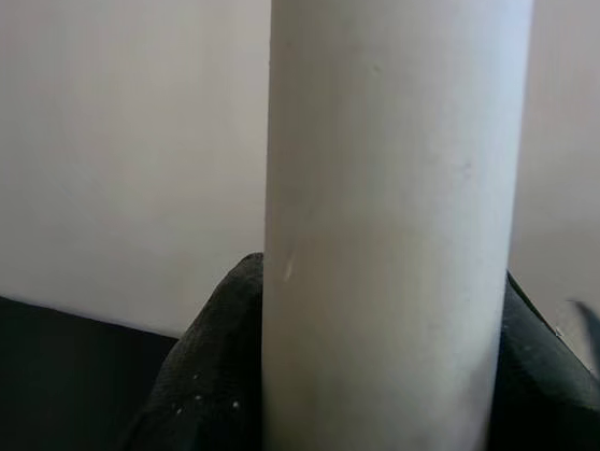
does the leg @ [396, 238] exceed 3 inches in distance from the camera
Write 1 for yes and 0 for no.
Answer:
0
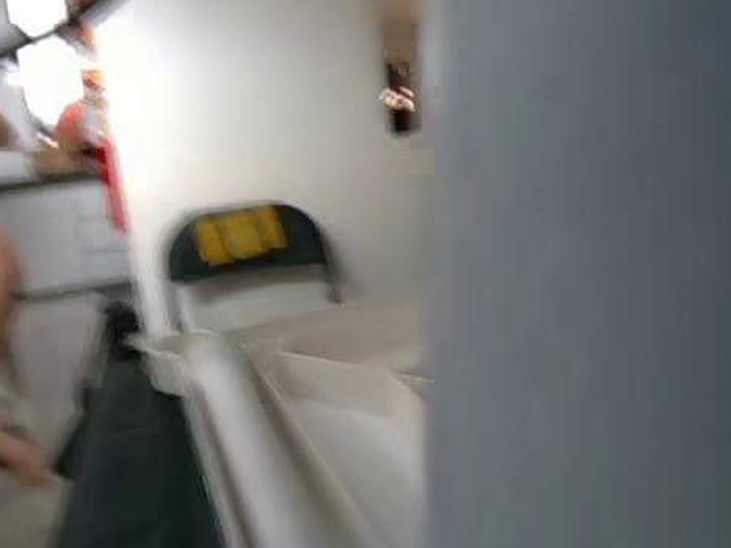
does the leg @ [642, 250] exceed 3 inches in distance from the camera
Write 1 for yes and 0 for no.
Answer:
0
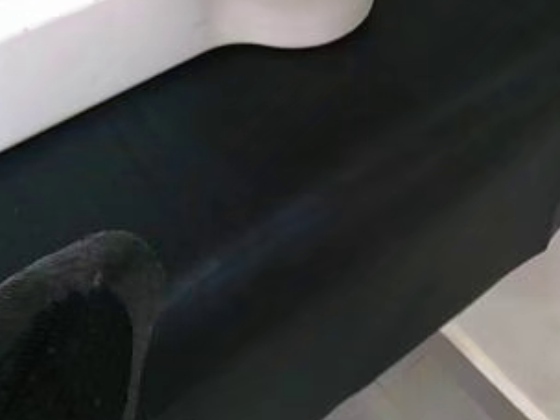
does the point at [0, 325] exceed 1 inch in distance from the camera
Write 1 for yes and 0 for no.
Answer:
1
